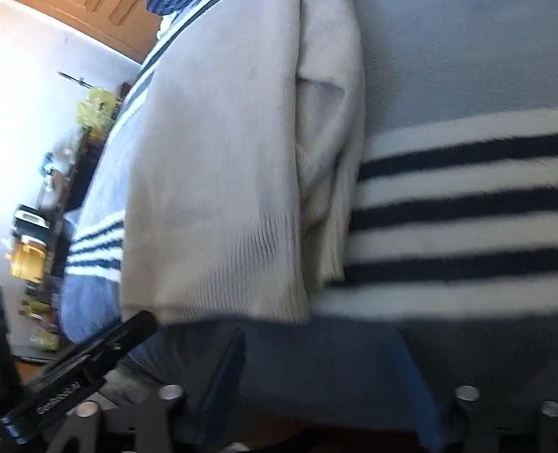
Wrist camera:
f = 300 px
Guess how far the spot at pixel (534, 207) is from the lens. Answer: Looks like 8.4 cm.
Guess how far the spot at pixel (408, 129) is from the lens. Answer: Looks like 13.0 cm.
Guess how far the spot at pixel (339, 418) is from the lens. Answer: Looks like 12.7 cm.
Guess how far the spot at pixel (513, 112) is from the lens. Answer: Looks like 9.7 cm.
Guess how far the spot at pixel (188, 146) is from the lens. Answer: Looks like 20.4 cm.
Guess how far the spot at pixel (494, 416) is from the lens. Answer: Looks like 5.1 cm.
